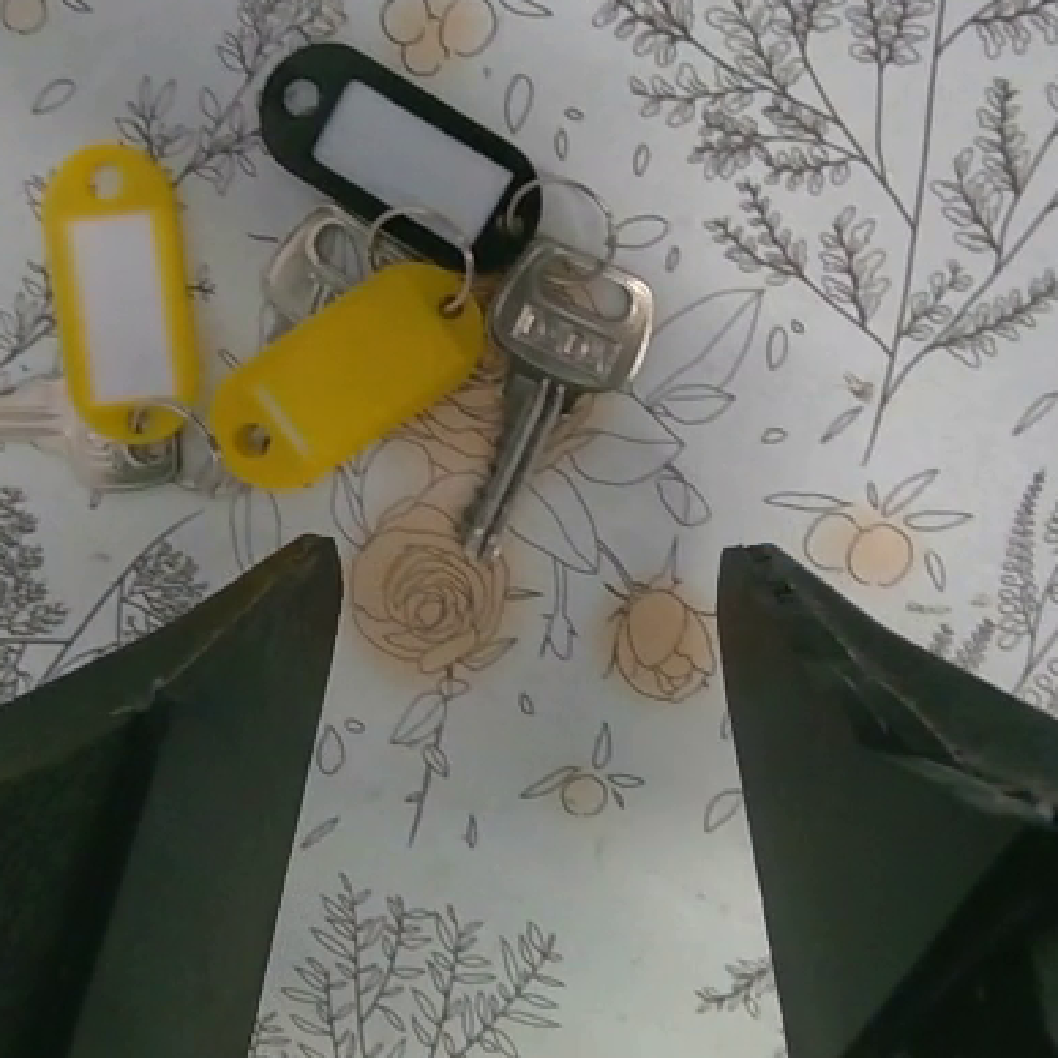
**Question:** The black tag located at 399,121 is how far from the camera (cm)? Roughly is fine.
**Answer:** Roughly 17 centimetres from the viewpoint.

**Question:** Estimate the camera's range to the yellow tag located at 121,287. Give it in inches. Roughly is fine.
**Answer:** The camera is 7 inches from the yellow tag located at 121,287.

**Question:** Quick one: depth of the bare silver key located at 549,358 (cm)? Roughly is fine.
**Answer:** Approximately 17 centimetres.

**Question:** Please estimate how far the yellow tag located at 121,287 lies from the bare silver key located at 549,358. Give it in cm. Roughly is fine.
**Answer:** Roughly 7 centimetres.

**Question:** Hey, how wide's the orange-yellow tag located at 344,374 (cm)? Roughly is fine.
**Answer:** roughly 2 centimetres

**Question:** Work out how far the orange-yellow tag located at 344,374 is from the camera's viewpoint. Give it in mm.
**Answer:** Its depth is about 168 millimetres.

